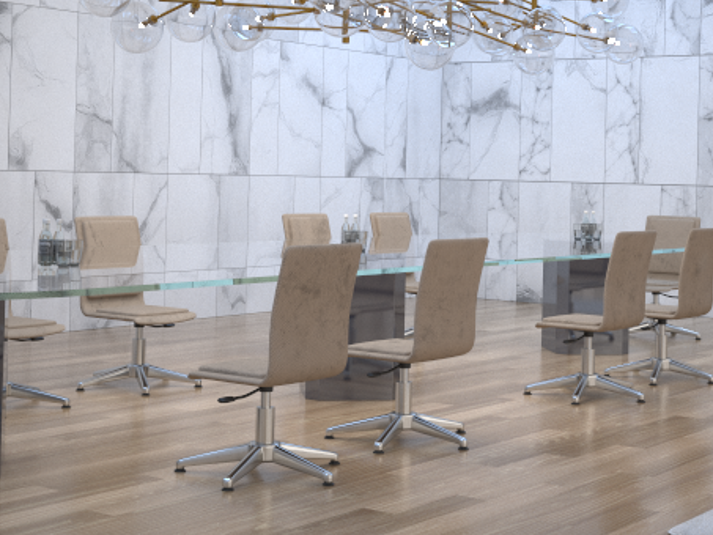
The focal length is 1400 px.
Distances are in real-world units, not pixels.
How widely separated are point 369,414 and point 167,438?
1.21 meters

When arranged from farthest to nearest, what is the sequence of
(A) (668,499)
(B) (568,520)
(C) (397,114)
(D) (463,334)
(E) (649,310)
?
(C) (397,114) → (E) (649,310) → (D) (463,334) → (A) (668,499) → (B) (568,520)

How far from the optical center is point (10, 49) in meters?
10.5

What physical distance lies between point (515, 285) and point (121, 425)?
25.7 feet

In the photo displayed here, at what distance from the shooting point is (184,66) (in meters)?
11.9

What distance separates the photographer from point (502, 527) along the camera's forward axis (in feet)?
17.1

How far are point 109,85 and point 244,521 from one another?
6.67m

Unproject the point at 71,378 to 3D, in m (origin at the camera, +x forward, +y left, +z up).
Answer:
(8.72, 1.73, -0.67)

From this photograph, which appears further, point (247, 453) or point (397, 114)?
point (397, 114)

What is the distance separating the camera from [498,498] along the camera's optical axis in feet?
18.6

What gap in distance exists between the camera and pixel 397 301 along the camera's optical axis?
8041 mm

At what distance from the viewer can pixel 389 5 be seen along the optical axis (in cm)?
737

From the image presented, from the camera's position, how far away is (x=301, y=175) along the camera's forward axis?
43.3 feet

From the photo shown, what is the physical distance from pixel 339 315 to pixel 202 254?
5.93 feet

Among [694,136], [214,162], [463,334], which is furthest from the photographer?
[694,136]

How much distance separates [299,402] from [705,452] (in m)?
2.37

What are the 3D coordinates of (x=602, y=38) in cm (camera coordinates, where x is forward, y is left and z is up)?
(911, -163, 152)

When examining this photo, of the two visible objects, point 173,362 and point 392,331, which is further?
point 173,362

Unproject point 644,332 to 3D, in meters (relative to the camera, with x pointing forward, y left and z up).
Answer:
(11.75, -2.44, -0.55)

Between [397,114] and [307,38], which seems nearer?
[307,38]

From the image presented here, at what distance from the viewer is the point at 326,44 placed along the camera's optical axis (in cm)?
1337

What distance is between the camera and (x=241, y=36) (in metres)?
7.85

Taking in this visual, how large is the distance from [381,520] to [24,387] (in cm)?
302
